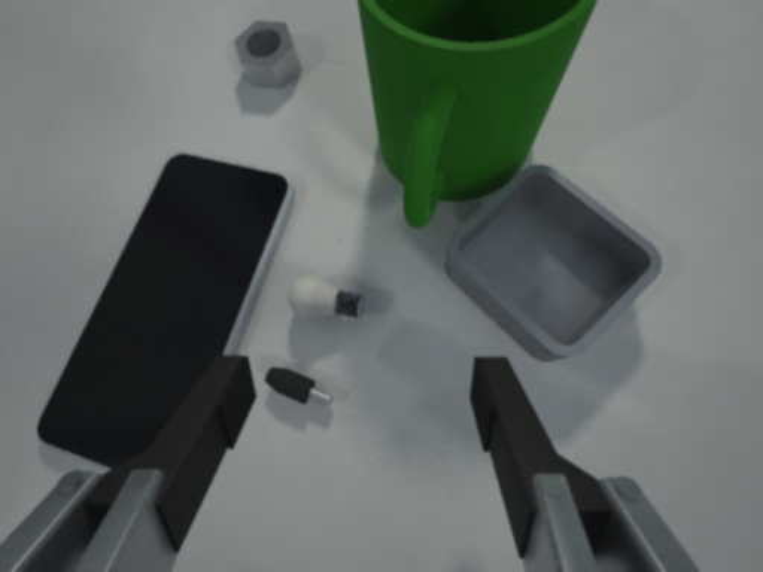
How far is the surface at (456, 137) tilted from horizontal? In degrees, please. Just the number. 90
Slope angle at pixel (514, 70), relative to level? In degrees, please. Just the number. 90
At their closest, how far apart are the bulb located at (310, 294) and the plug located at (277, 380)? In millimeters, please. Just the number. 24
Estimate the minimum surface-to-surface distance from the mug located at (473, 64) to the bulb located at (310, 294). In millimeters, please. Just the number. 38
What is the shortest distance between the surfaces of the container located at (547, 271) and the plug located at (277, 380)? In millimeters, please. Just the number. 78
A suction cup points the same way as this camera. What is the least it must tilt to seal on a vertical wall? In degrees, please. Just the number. 73
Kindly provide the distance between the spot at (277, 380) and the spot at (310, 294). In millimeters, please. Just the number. 41
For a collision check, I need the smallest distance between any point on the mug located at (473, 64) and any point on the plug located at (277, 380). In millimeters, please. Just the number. 81
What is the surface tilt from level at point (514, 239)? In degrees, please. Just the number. 0
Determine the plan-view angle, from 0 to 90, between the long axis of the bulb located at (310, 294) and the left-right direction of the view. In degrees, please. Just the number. 11
